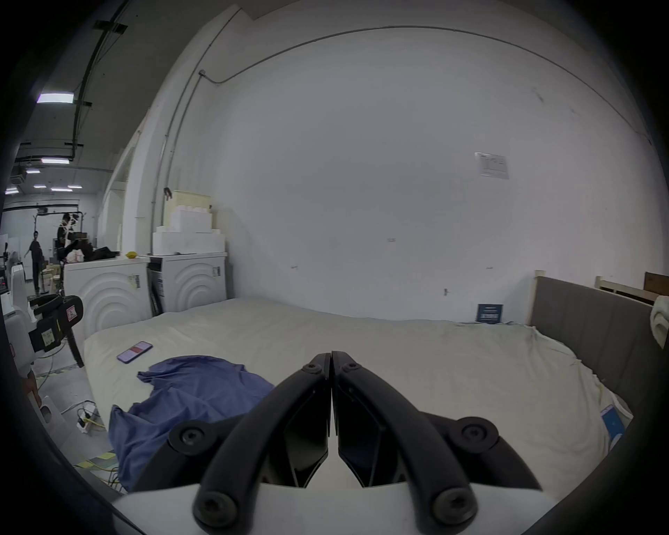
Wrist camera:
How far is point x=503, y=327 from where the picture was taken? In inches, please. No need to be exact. 31 inches
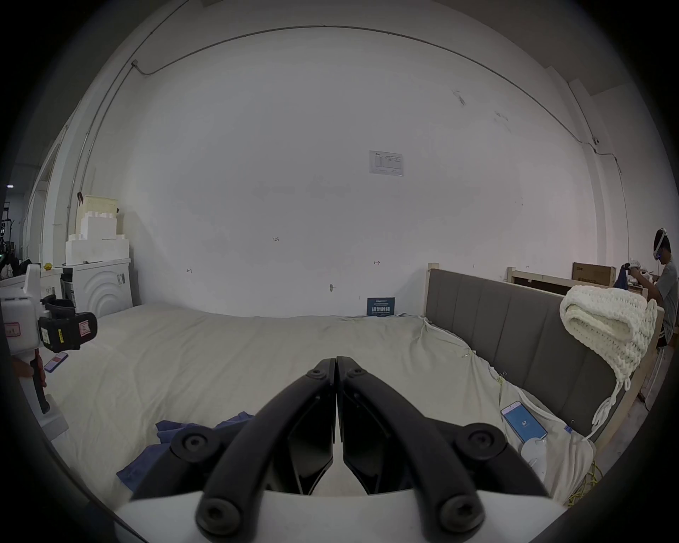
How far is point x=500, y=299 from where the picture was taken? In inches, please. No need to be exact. 21 inches
